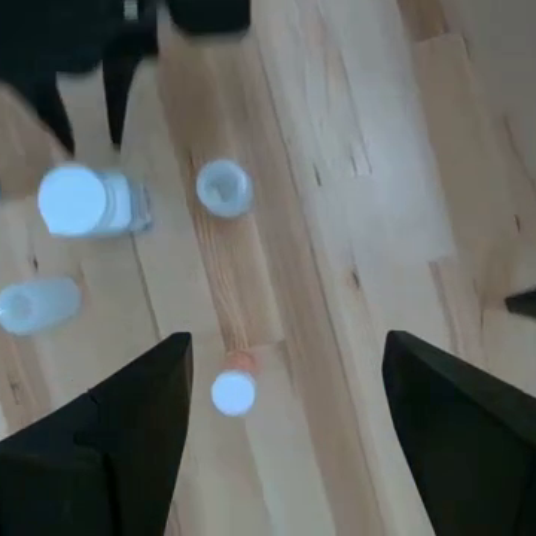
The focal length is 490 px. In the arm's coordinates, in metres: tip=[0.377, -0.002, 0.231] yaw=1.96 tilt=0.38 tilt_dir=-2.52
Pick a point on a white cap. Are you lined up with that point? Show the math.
White cap: pixel (233, 390)
Going straight down, the gripper lands at: (289, 300)
Gap right in the picture ≈ -0.034 m
Gap up in the picture ≈ -0.051 m
Picture right, in the arm's axes = (cos(yaw), sin(yaw)) = (cos(1.96), sin(1.96)) = (-0.379, 0.925)
Picture up, in the arm's axes = (-sin(yaw), cos(yaw)) = (-0.925, -0.379)
Move = gap right × picture right + gap up × picture up = -0.034 × (-0.379, 0.925) + (-0.051) × (-0.925, -0.379) = (0.060, -0.012) m
New position = tip + move = (0.377, -0.002) + (0.060, -0.012) = (0.437, -0.014) m
Distance to move = √(0.060² + (-0.012)²) = 0.061 m
Lined up (within 0.02 m)? 0.061 ≥ 0.02, so no
